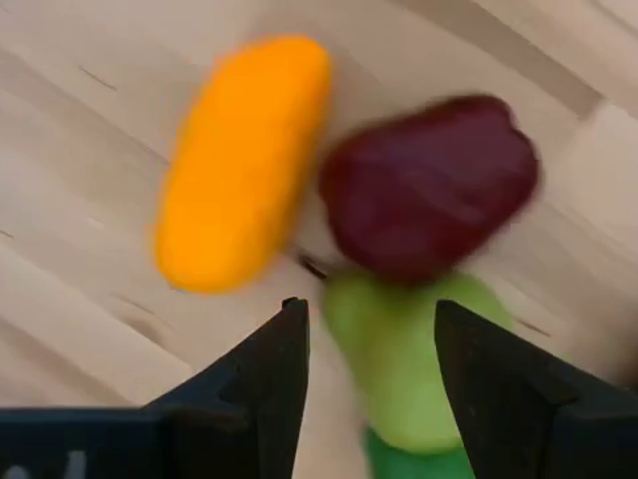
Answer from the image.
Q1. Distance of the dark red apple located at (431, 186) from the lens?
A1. ~0.15 meters

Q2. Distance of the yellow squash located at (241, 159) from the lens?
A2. ~0.17 meters

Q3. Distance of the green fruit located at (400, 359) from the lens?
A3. ~0.16 meters

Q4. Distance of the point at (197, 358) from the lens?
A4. ~0.24 meters

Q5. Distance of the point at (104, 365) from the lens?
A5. ~0.25 meters

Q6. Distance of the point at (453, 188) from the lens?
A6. ~0.15 meters

